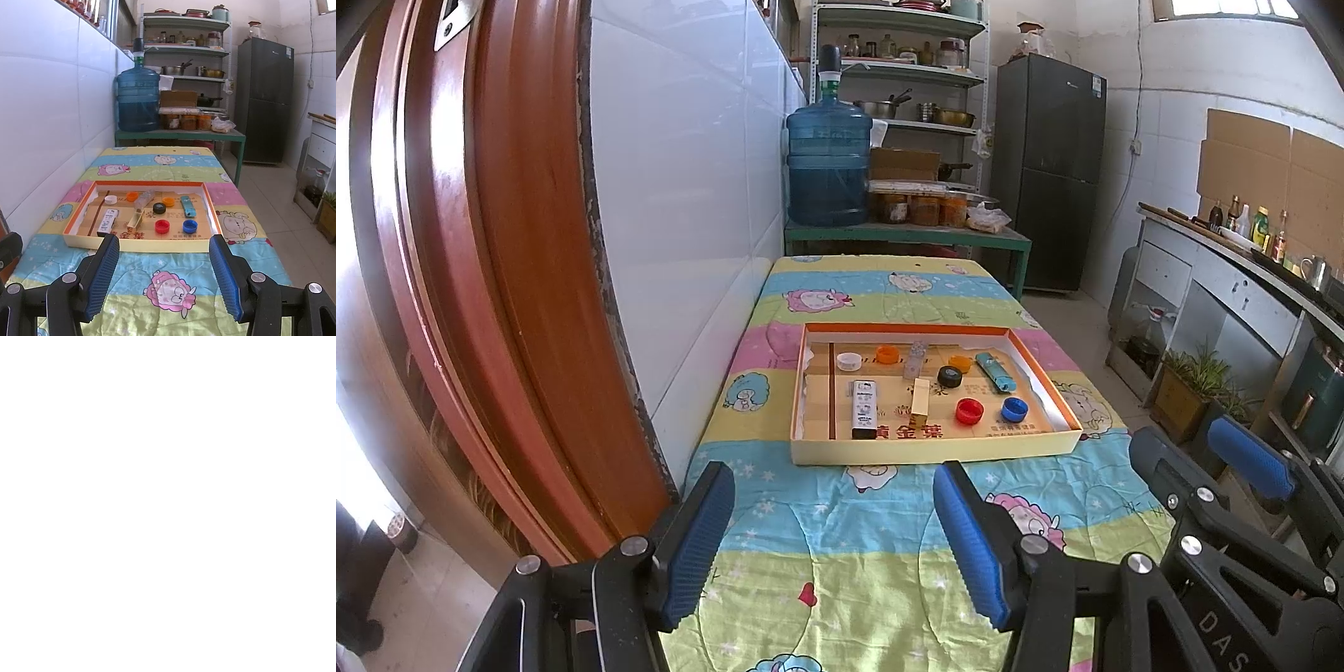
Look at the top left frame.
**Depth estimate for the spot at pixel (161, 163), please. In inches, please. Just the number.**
29.6

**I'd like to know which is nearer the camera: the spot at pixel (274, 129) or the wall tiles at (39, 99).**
wall tiles at (39, 99)

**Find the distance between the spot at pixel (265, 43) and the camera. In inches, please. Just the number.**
65.1

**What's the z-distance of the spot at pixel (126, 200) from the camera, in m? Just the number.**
0.498

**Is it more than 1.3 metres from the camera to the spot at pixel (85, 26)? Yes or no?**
No

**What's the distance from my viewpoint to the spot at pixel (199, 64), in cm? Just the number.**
226.4

